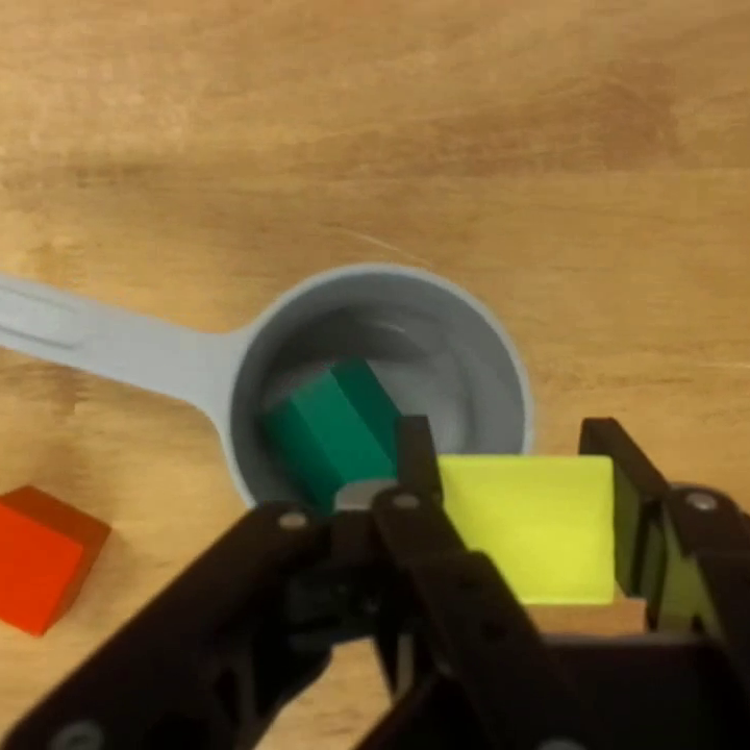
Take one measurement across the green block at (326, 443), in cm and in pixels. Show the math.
Real span ≈ 4.0 cm
Edges: (284, 472), (392, 400)
Apparent span = √((392 − 284)² + (472 − 400)²) = 130 px
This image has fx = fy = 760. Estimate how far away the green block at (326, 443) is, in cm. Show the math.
Distance from the camera = focal length × real span / apparent span = 760 × 4.0 / 130 = 23.4 cm
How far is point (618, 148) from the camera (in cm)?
27.3
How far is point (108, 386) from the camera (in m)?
0.262
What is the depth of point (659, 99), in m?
0.274
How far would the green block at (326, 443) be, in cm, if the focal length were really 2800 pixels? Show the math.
Distance from the camera = focal length × real span / apparent span = 2800 × 4.0 / 130 = 86.2 cm
